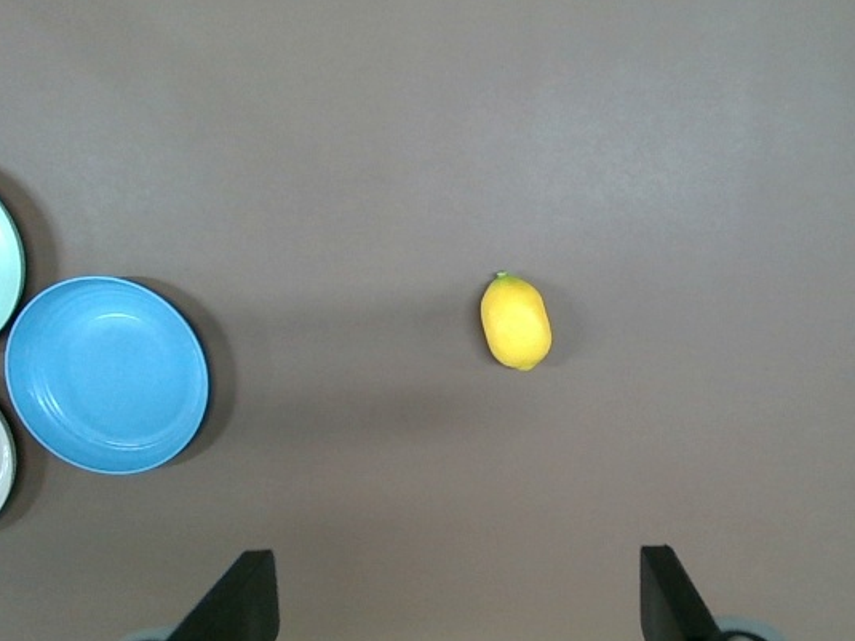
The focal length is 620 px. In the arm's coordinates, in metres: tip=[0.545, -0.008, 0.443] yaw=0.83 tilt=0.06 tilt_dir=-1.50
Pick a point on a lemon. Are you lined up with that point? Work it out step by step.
Lemon: at (516, 322)
Spot straight below the gripper: (502, 327)
Error right in the image: about 0.014 m
Error up in the image: about 0.006 m
Image right, in the arm's axes = (cos(yaw), sin(yaw)) = (cos(0.83), sin(0.83)) = (0.675, 0.738)
Image up, in the arm's axes = (-sin(yaw), cos(yaw)) = (-0.738, 0.675)
Move = error right * image right + error up * image up = 0.014 * (0.675, 0.738) + 0.006 * (-0.738, 0.675) = (0.005, 0.014) m
Target = tip + move = (0.545, -0.008) + (0.005, 0.014) = (0.550, 0.006) m
Length of the move = sqrt(0.005^2 + 0.014^2) = 0.015 m
Lined up (within 0.02 m)? 0.015 < 0.02, so yes
